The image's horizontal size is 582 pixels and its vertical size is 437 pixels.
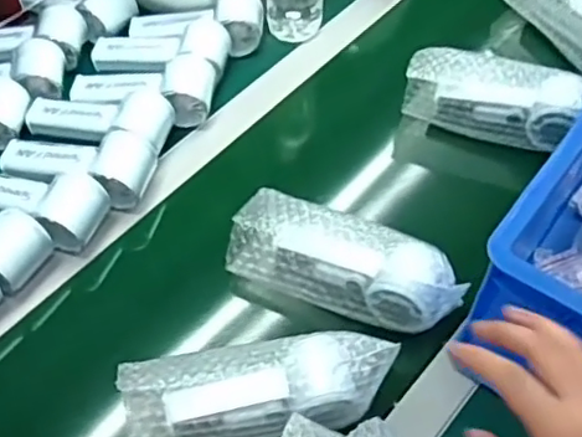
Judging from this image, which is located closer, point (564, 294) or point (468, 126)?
point (564, 294)

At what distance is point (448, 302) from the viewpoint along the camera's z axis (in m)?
0.605

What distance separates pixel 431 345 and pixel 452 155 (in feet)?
0.906

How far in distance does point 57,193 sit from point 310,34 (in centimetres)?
38.5

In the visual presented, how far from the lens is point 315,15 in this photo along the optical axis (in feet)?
2.869

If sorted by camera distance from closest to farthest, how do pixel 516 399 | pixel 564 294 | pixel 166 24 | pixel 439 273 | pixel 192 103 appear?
pixel 516 399, pixel 564 294, pixel 439 273, pixel 192 103, pixel 166 24

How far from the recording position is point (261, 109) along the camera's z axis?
0.828 metres

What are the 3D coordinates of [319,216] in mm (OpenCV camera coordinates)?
(25, -1, 656)

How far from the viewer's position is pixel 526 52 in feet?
3.092

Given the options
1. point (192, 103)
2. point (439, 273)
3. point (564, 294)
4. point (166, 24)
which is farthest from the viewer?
point (166, 24)

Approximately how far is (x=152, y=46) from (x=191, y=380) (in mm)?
443

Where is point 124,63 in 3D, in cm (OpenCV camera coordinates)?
(-19.0, -17.4, 82.1)

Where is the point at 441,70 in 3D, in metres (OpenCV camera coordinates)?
(0.155, -0.154, 0.775)

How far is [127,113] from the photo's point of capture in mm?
732

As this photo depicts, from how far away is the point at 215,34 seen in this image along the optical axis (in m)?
0.812

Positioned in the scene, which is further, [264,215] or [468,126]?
[468,126]

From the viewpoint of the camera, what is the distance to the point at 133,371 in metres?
0.543

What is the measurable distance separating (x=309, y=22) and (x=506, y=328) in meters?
0.576

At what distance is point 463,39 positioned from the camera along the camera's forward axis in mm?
1313

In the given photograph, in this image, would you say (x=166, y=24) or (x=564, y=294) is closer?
(x=564, y=294)

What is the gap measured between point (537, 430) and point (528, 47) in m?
0.687

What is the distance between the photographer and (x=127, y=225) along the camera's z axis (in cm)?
70.5

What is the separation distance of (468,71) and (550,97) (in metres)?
0.087
